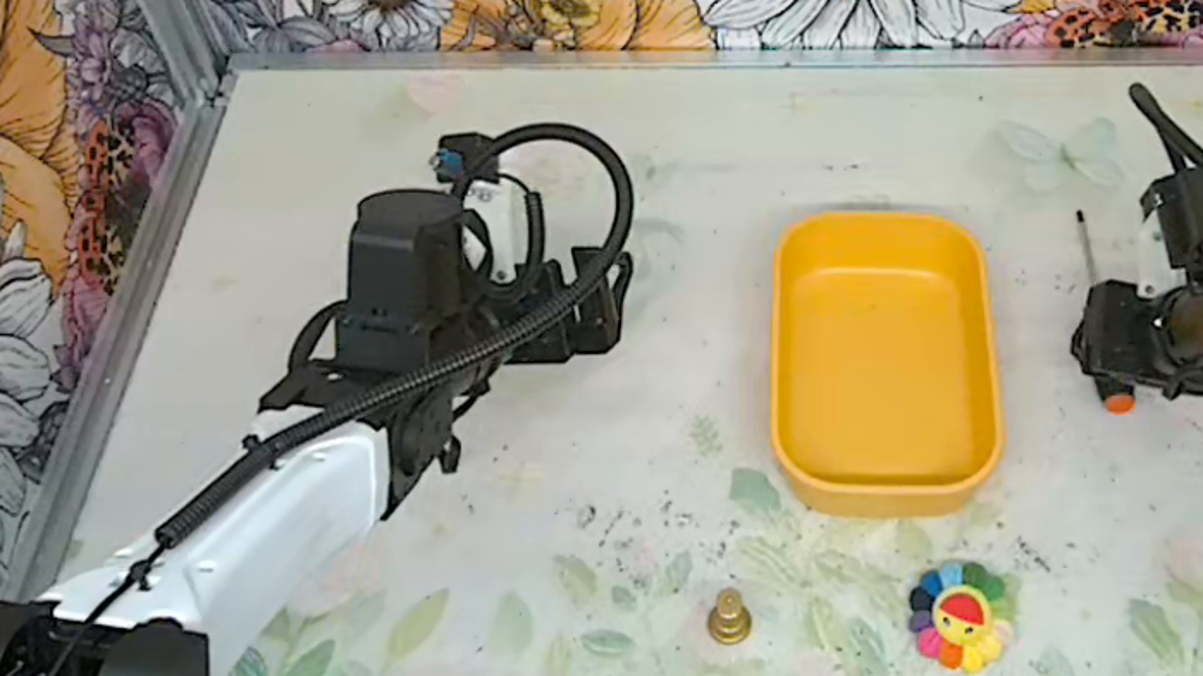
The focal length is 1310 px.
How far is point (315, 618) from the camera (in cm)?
89.6
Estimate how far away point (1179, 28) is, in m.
1.276
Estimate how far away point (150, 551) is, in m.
0.505
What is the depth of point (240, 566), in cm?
51.6
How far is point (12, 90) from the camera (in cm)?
97.2
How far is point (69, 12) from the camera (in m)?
1.052
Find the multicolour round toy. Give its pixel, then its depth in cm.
(961, 618), 88.5 cm
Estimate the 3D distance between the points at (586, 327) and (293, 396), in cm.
21.3
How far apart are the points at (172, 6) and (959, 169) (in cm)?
73.1
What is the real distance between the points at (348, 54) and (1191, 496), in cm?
86.6
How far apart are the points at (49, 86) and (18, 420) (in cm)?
25.8
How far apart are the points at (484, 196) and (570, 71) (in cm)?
46.0
